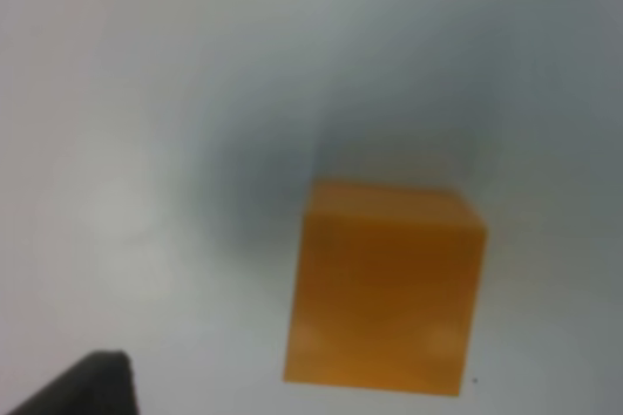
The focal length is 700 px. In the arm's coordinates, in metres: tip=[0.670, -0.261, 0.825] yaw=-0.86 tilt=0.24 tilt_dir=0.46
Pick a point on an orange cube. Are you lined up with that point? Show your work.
Orange cube: at (387, 288)
Spot straight below the gripper: (373, 316)
Offset right in the image ≈ 0.004 m
Offset up in the image ≈ 0.006 m
Image right, in the arm's axes = (cos(yaw), sin(yaw)) = (cos(-0.86), sin(-0.86)) = (0.652, -0.758)
Image up, in the arm's axes = (-sin(yaw), cos(yaw)) = (0.758, 0.652)
Move = offset right * image right + offset up * image up = 0.004 * (0.652, -0.758) + 0.006 * (0.758, 0.652) = (0.007, 0.001) m
Goal = tip + move = (0.670, -0.261) + (0.007, 0.001) = (0.677, -0.260) m
Distance to move = sqrt(0.007^2 + 0.001^2) = 0.007 m
Lined up (within 0.02 m)? 0.007 < 0.02, so yes
